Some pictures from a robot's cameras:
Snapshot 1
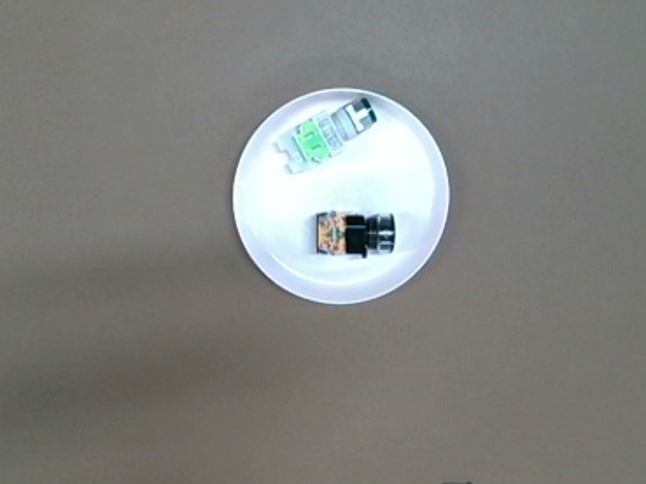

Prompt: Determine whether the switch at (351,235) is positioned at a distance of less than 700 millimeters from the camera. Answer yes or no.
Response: Yes.

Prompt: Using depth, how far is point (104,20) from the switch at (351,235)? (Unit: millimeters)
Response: 276

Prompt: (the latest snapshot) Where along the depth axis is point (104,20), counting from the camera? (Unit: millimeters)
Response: 562

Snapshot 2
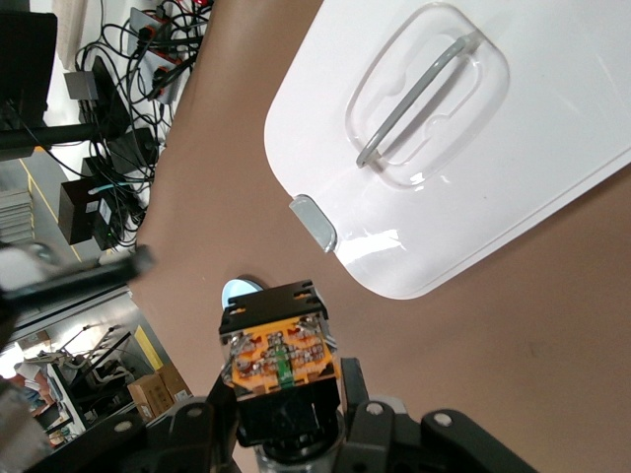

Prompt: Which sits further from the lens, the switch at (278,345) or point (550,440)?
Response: point (550,440)

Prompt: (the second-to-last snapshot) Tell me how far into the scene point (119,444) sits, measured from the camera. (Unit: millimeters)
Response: 611

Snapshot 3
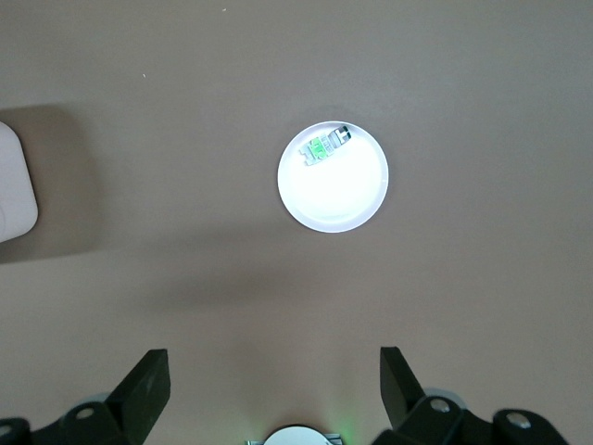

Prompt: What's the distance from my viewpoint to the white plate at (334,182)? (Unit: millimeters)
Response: 613

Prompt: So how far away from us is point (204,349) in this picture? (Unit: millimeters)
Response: 665

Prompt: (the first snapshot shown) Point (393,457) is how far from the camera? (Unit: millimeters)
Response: 631

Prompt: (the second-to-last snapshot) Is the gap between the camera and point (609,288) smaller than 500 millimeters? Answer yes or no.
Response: Yes.

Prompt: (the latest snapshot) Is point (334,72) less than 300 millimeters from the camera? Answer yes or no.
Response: No.

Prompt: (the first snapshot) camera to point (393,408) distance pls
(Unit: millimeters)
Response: 625

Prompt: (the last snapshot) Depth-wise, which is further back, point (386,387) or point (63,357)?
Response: point (63,357)

